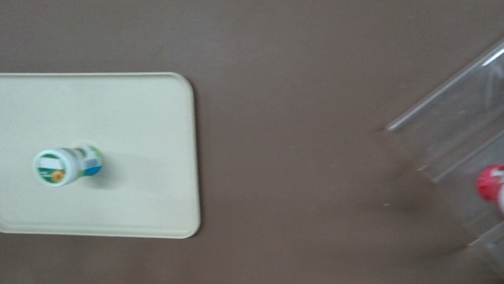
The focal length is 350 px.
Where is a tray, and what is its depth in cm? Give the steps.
Pixel: (160, 134)
Edges: (98, 73), (98, 235)
Size in the image = 235 - 73 = 162 px
Physical size ≈ 27.1 cm
Distance from the camera = focal length × physical size / size in the image = 350 × 27.1 / 162 = 58.5 cm
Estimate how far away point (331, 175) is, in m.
0.557
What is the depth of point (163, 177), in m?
0.577
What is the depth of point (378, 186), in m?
0.555
